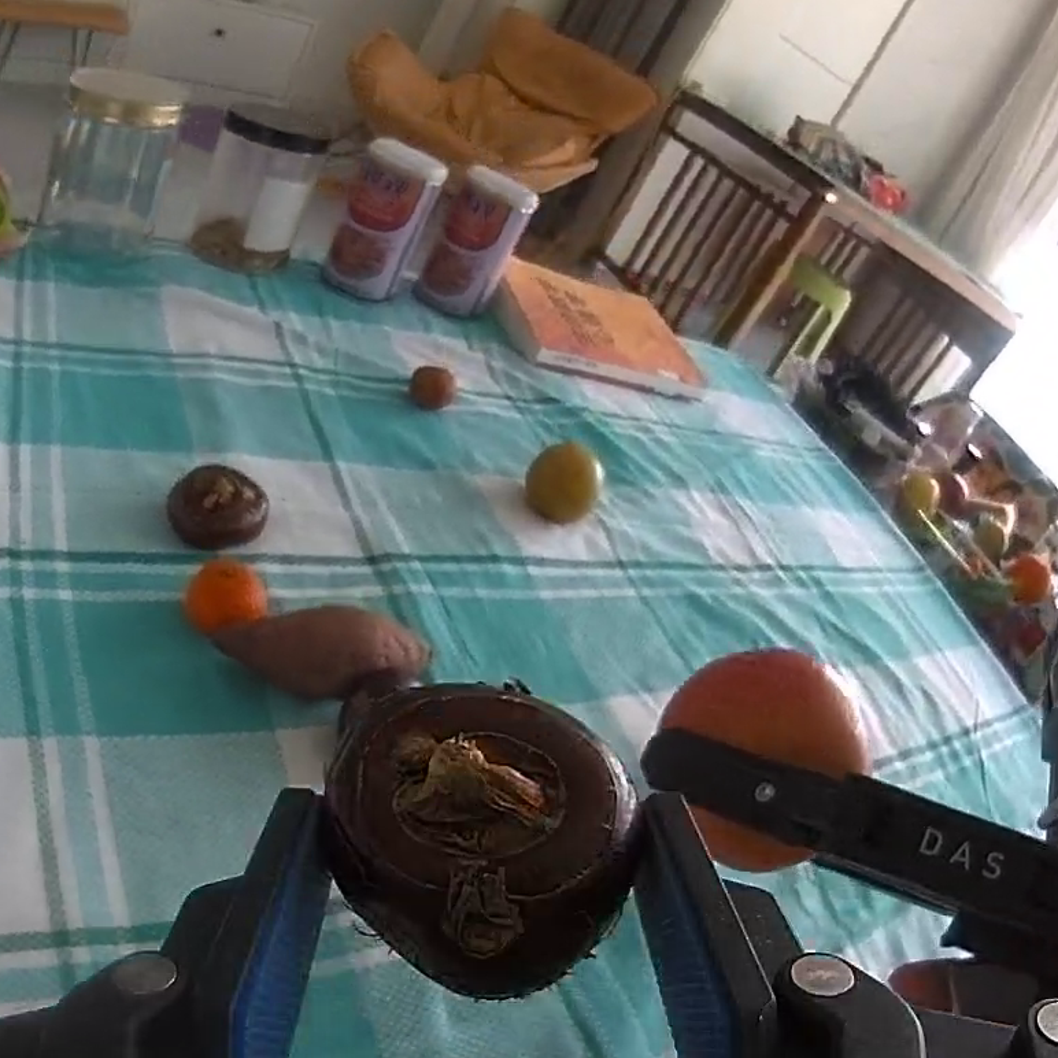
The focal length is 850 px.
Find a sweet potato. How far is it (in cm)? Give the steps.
Pixel: (330, 648)
Edge pixels: (247, 668), (414, 634)
Span in pixels = sqrt((414 - 247)^2 + (668 - 634)^2) = 170 px
Real span ≈ 7.2 cm
Depth = focal length * real span / span in pixels = 850 * 7.2 / 170 = 36.0 cm
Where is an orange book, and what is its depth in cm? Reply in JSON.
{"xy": [605, 333], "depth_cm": 74.4}
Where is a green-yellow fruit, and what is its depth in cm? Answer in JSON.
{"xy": [566, 476], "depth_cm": 51.2}
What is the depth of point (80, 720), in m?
0.30
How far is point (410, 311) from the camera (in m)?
0.66
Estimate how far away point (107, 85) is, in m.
0.46
